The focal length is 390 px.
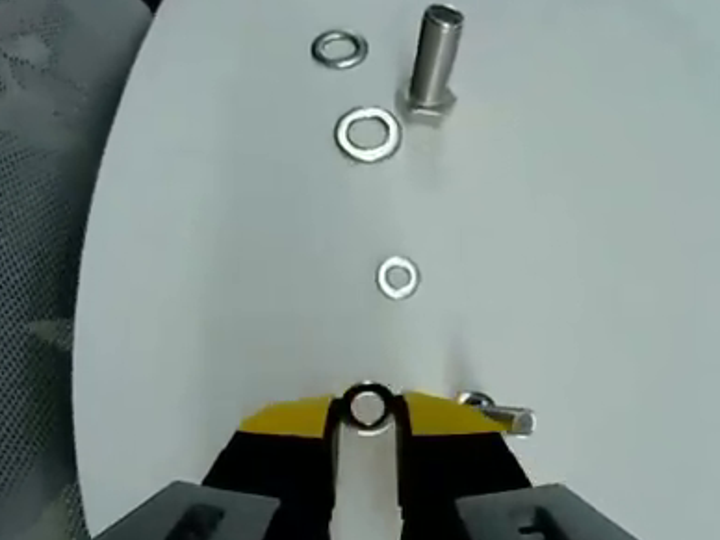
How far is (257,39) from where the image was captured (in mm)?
227

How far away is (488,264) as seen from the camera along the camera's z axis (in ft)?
0.607

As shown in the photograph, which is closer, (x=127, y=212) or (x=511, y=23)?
(x=127, y=212)

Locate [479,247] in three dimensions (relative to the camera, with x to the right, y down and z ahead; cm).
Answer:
(5.9, -1.0, 18.7)

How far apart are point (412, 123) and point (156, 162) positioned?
14.9 cm

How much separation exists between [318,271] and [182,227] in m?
0.075

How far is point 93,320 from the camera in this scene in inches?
6.79

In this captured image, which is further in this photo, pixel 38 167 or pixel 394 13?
pixel 394 13

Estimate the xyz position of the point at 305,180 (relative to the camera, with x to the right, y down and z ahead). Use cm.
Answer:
(-2.8, -4.5, 19.6)

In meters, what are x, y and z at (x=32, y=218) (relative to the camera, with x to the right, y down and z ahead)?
(-0.199, -0.024, 0.176)

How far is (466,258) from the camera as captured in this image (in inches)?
7.31

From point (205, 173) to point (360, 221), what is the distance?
3.52 inches

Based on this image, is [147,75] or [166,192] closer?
[166,192]

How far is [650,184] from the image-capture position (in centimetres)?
20.1

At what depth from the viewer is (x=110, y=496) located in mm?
146

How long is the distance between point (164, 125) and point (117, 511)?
22.3 centimetres

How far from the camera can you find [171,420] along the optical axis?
0.528 feet

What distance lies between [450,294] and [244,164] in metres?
0.125

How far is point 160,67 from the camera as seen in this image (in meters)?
0.221

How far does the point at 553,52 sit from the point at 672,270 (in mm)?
174

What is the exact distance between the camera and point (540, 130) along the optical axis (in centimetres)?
20.9
